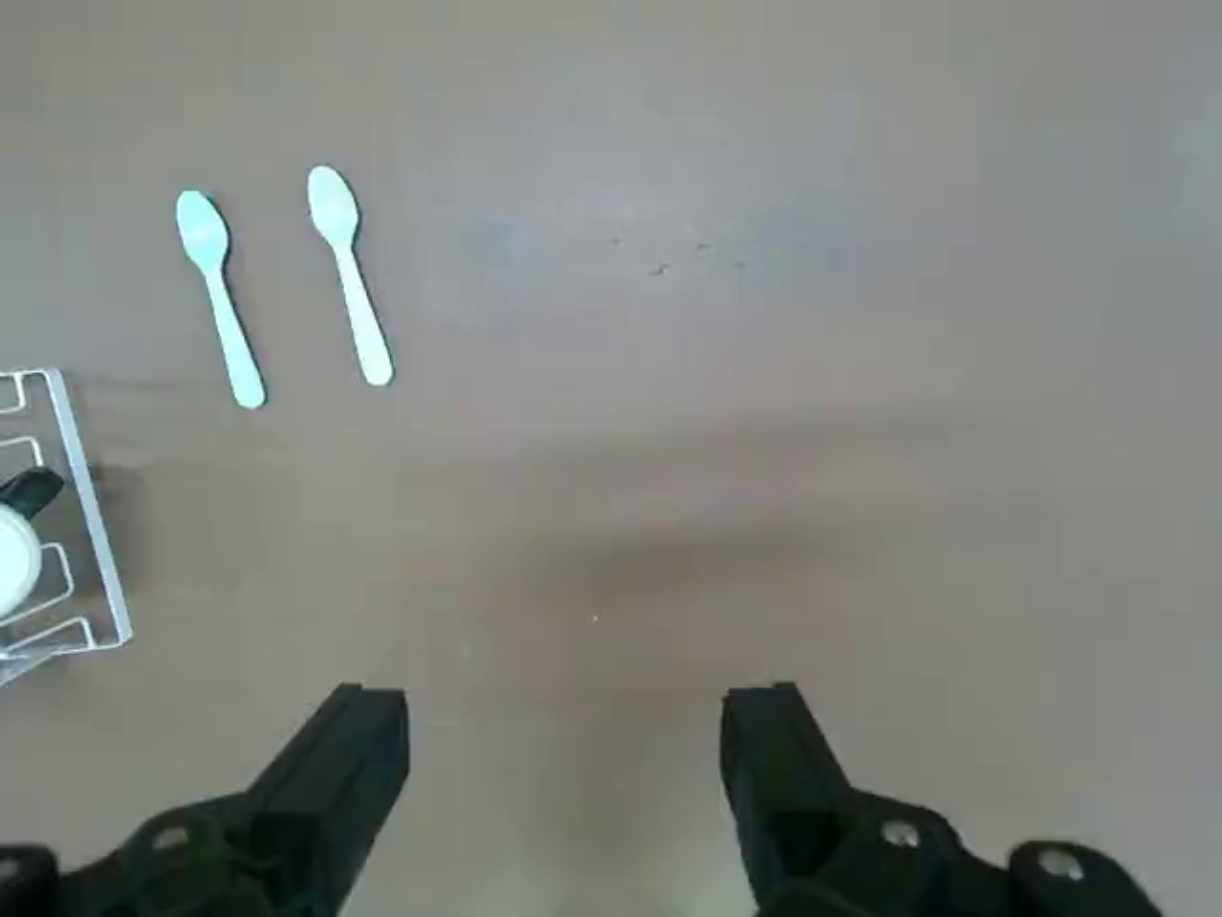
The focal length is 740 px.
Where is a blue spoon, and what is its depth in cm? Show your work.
Location: (348, 274)
Edges: (324, 167), (372, 385)
Size in the image = sqrt((372 - 324)^2 + (385 - 167)^2) = 223 px
Actual size: about 15.8 cm
Distance from the camera = focal length * actual size / size in the image = 740 * 15.8 / 223 = 52.4 cm
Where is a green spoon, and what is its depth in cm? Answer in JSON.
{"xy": [220, 297], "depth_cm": 54.4}
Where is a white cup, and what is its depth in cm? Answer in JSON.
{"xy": [16, 560], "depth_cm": 47.4}
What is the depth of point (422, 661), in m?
0.603
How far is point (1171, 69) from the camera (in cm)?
49.5
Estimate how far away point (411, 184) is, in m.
0.526
